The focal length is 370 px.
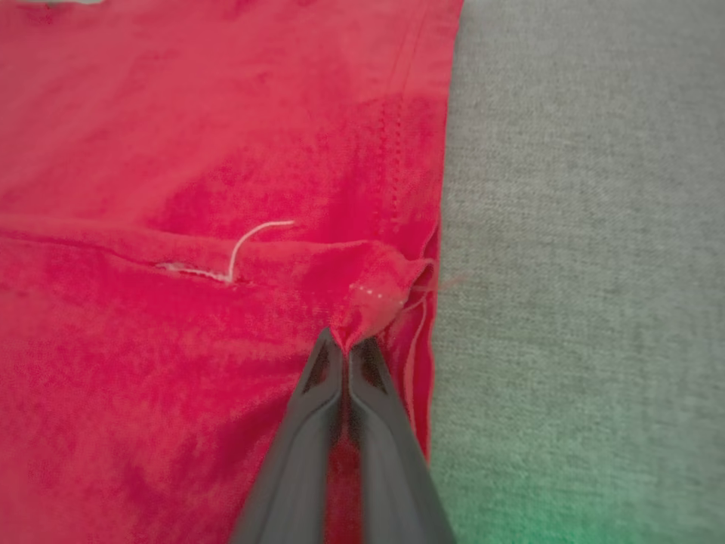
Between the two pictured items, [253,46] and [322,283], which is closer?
[322,283]

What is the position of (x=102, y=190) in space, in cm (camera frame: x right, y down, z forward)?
(-9.0, -2.8, 12.4)

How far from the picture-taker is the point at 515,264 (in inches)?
4.31

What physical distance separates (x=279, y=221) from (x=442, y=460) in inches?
3.11

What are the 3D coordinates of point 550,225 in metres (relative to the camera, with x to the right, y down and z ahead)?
(0.056, -0.014, 0.114)

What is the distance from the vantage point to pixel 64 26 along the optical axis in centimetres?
17.8

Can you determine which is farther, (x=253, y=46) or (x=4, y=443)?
(x=253, y=46)

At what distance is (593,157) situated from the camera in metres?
0.124

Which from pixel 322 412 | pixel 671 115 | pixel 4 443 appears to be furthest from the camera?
pixel 671 115

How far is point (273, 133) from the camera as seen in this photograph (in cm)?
12.9

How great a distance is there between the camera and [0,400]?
0.315 feet

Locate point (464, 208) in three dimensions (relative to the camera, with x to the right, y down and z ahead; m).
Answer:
(0.031, -0.019, 0.118)

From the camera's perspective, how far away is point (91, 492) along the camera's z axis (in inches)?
3.37

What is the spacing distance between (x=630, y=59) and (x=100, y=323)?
8.17 inches

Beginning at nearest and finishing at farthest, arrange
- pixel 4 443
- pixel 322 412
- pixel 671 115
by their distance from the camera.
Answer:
pixel 322 412, pixel 4 443, pixel 671 115

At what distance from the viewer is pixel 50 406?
0.095 meters

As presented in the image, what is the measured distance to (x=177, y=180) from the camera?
12.2 centimetres

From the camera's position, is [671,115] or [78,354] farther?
[671,115]

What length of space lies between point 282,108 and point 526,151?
86 mm

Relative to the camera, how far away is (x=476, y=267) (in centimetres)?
11.0

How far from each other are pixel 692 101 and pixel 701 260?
0.066m

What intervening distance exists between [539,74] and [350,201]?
0.092 metres

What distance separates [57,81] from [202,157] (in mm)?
99
